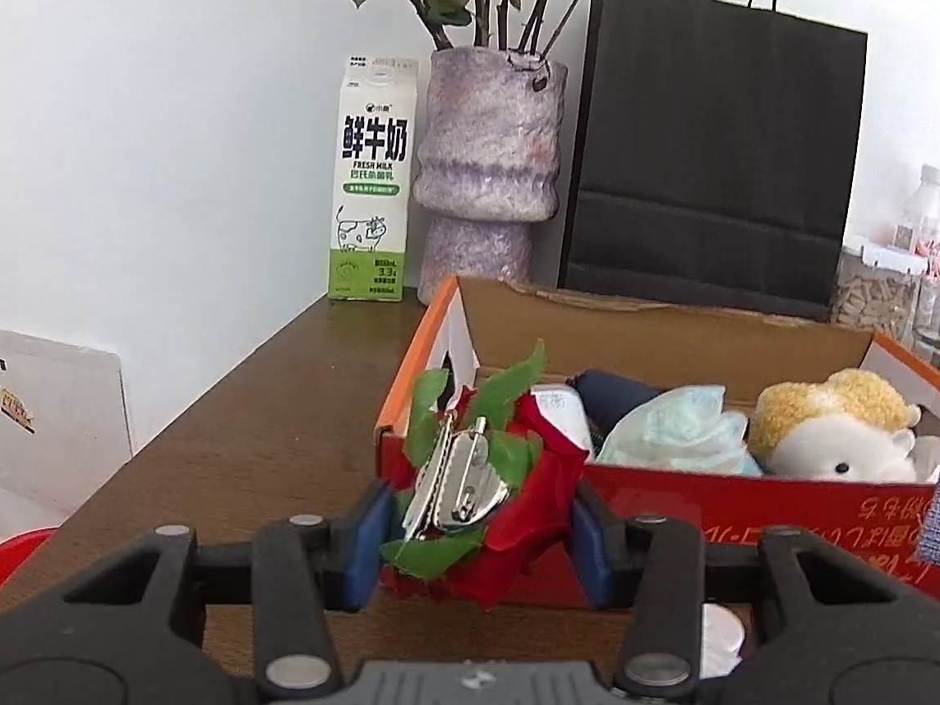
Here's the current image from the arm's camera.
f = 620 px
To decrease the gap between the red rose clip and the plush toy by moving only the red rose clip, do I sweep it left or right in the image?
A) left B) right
B) right
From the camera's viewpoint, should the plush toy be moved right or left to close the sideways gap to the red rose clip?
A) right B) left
B) left
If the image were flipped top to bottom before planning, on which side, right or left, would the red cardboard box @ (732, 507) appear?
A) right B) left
A) right
